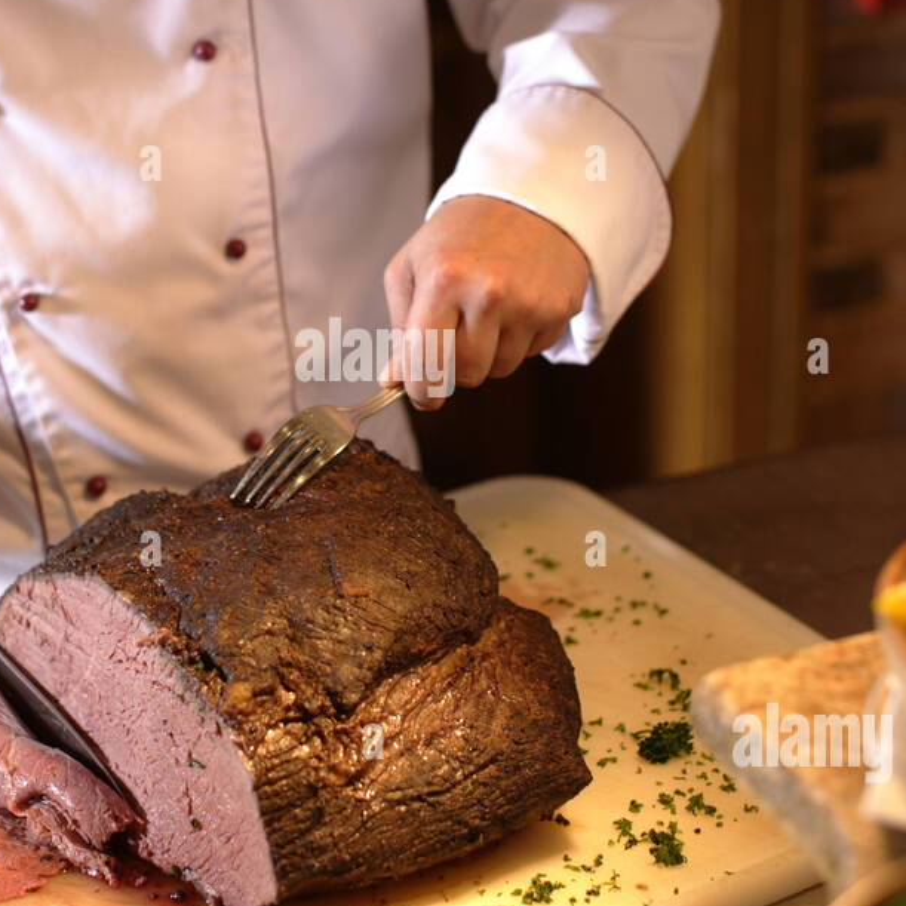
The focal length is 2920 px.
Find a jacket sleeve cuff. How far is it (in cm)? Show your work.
Pixel: (574, 194)
Opposite edges: (512, 91), (633, 300)
Size in pixels = sqrt((633 - 512)^2 + (300 - 91)^2) = 241 px
Physical size ≈ 11.6 cm
Distance from the camera = focal length * physical size / size in pixels = 2920 * 11.6 / 241 = 140.5 cm
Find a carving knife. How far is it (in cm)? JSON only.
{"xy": [0, 672], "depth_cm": 134.1}
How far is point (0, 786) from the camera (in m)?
1.29
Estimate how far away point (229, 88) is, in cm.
143.8
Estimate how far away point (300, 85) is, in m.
1.46
